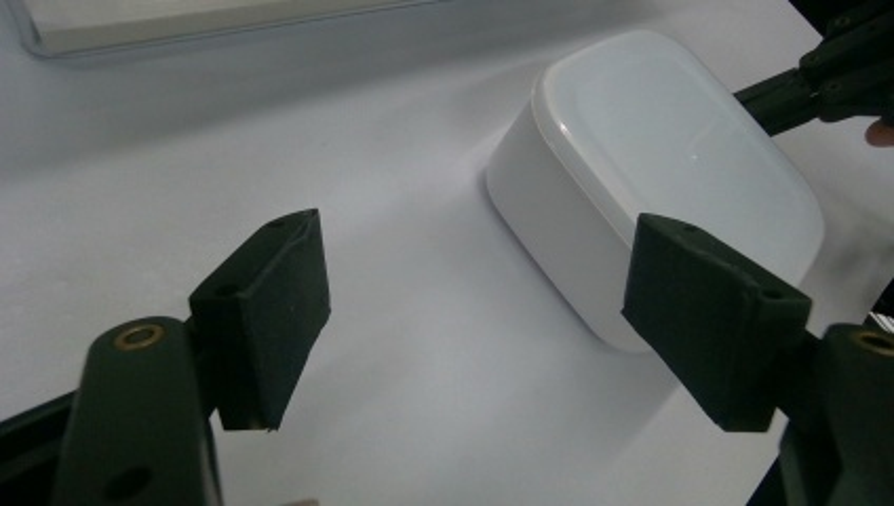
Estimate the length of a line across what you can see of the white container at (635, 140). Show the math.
True span ≈ 12.0 cm
Edges: (549, 274), (747, 116)
Span in pixels = sqrt((747 - 549)^2 + (274 - 116)^2) = 253 px
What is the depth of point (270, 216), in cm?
17.4
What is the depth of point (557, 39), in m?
0.29
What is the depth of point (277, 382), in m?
0.08
